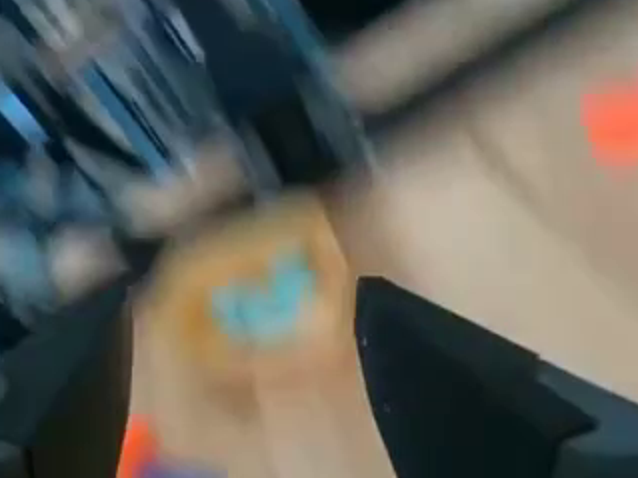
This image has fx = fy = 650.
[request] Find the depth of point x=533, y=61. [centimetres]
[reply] 60.6cm.
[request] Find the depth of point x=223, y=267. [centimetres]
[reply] 53.7cm.
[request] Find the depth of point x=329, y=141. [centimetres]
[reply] 62.0cm.
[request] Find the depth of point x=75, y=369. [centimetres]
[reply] 6.8cm.
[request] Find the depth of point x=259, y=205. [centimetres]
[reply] 62.4cm.
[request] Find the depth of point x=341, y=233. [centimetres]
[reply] 56.4cm.
